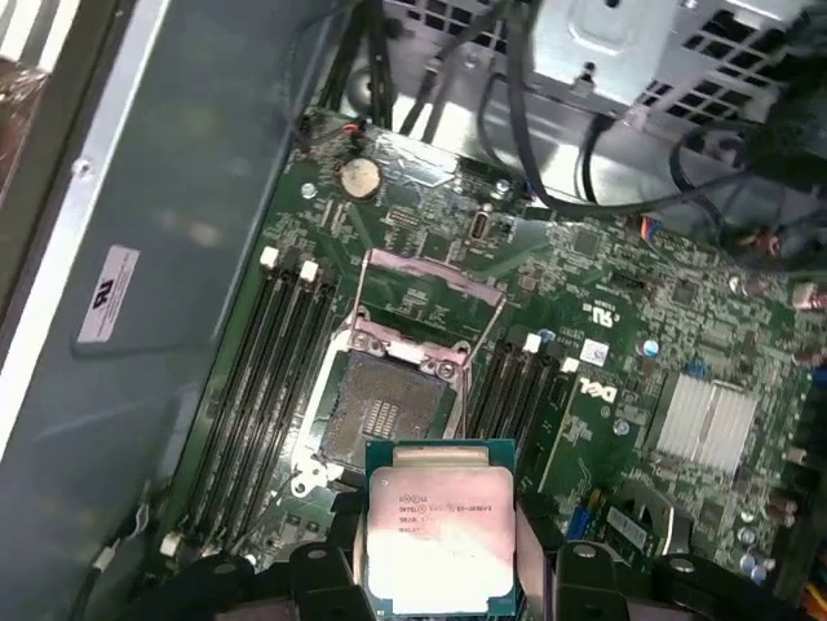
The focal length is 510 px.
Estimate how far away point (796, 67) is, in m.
0.214
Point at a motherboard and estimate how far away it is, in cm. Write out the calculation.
Position in the image: (406, 311)
Edge pixels: (226, 331), (791, 524)
Size in the image = √((791 - 226)² + (524 - 331)²) = 597 px
Physical size ≈ 31.4 cm
Distance = focal length · physical size / size in the image = 510 · 31.4 / 597 = 26.8 cm
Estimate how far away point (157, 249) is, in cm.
17.3
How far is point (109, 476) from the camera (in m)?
0.199
